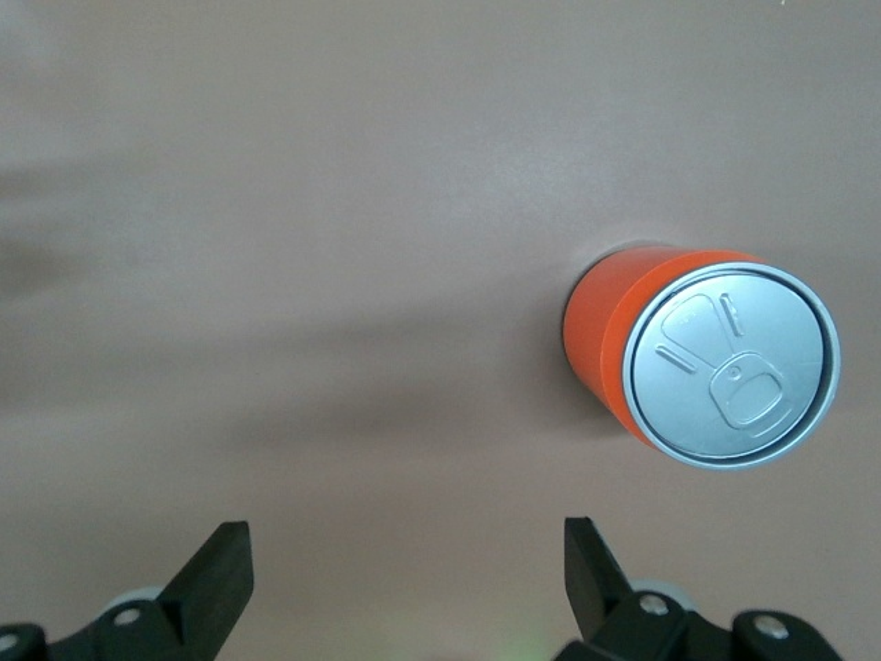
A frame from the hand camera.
Is the can at column 708, row 350 to the gripper's left or to its right? right
How far does the can at column 708, row 350 lie from the point of view of this shot? Round it. approx. 41cm
